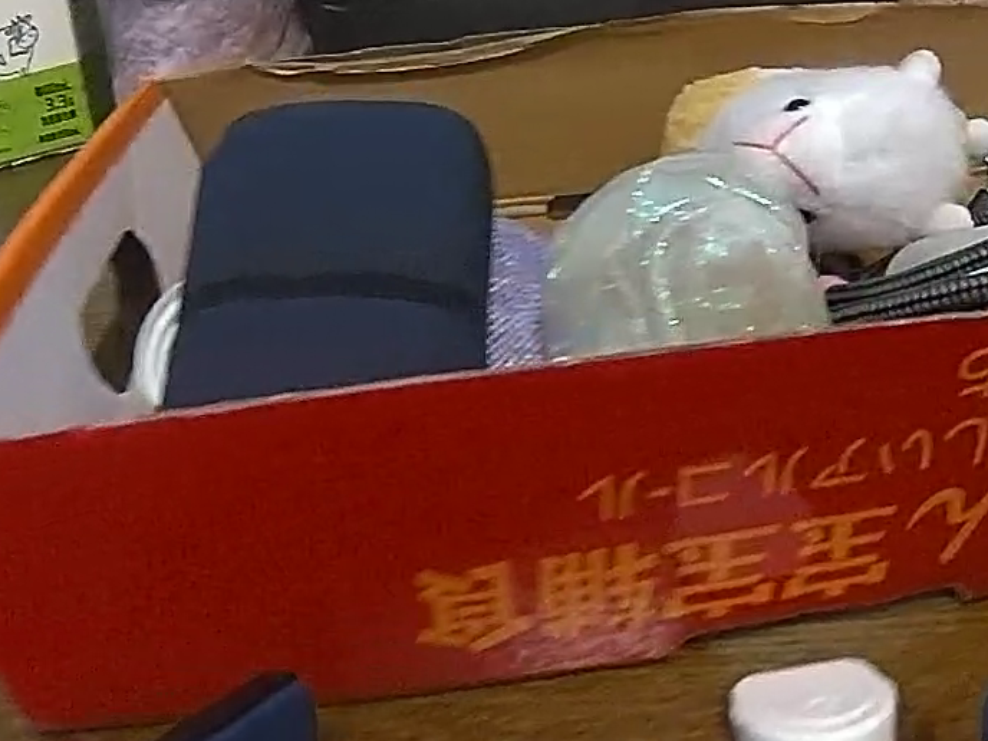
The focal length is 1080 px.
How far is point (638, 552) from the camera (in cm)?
17.9
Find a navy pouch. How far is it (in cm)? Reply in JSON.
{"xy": [338, 260], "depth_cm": 22.1}
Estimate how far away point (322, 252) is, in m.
0.22
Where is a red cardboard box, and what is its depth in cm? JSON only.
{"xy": [661, 519], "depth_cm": 17.6}
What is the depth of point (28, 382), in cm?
19.2
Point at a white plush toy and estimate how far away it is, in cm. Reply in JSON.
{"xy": [862, 145], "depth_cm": 24.8}
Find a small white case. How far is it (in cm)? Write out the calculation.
Pixel: (814, 720)
Edges: (731, 736), (899, 712)
Apparent size = sqrt((899 - 731)**2 + (736 - 712)**2) = 170 px
Actual size ~ 2.8 cm
Distance = focal length * actual size / apparent size = 1080 * 2.8 / 170 = 17.8 cm
